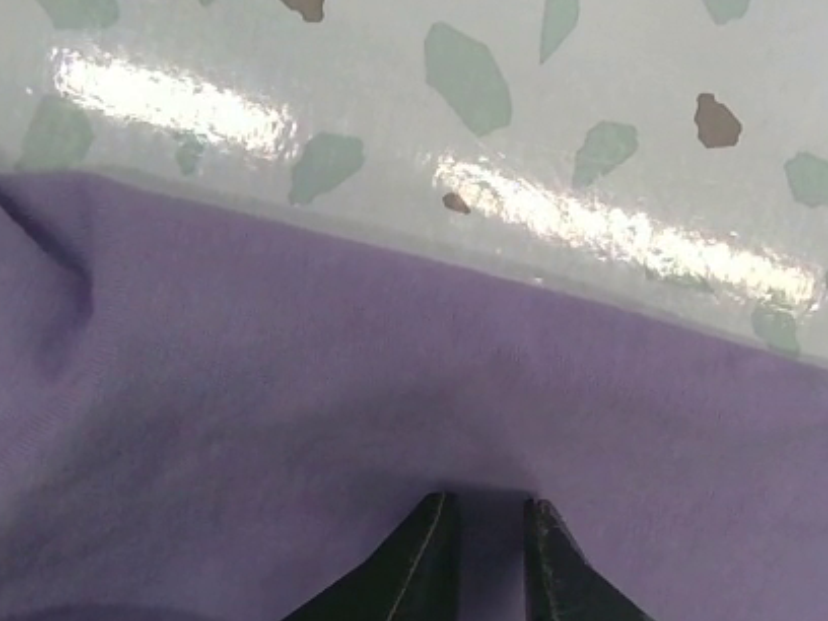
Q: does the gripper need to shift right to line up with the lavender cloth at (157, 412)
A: No.
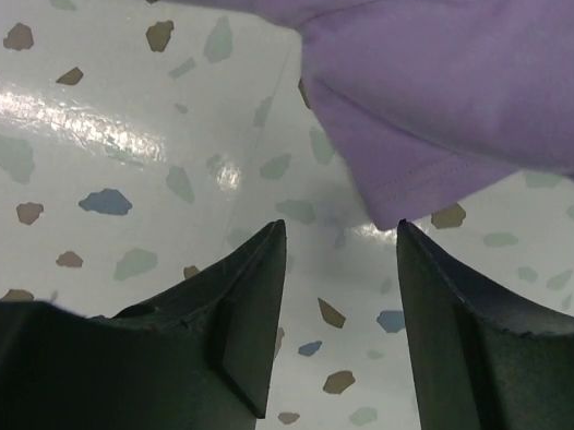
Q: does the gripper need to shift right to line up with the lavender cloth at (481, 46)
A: Yes.
